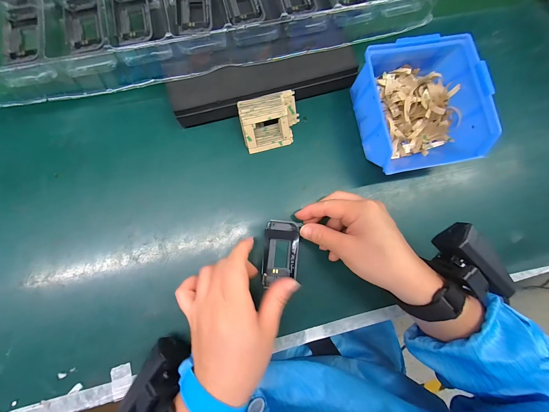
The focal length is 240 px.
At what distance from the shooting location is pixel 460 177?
0.309 metres

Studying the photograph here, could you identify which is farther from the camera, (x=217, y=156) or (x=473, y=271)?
(x=217, y=156)

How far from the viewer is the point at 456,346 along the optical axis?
20.9 centimetres

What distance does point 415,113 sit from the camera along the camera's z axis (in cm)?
29.4

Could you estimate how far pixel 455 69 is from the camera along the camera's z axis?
273 mm

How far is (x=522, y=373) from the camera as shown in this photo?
0.195 m

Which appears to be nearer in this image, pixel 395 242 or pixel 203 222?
pixel 395 242

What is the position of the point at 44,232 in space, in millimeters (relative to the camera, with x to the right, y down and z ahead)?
(-255, 29, 268)

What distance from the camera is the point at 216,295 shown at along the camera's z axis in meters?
0.214

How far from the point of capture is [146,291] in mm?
265

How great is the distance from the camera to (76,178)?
279mm

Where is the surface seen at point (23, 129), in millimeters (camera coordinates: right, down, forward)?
(-287, -87, 277)

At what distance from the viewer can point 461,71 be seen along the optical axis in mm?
267

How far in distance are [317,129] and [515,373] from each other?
0.961 ft

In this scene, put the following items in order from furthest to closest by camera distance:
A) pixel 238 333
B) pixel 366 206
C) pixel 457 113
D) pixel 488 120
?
1. pixel 457 113
2. pixel 488 120
3. pixel 366 206
4. pixel 238 333

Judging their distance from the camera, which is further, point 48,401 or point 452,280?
point 48,401

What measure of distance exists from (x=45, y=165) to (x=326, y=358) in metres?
0.412

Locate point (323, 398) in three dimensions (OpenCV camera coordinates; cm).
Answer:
(4.8, 18.6, 23.3)

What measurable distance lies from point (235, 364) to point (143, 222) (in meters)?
0.181

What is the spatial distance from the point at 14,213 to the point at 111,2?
25.4cm

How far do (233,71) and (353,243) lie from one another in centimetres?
22.7

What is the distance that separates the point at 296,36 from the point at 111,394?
436 mm

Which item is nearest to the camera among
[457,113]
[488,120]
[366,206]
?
[366,206]
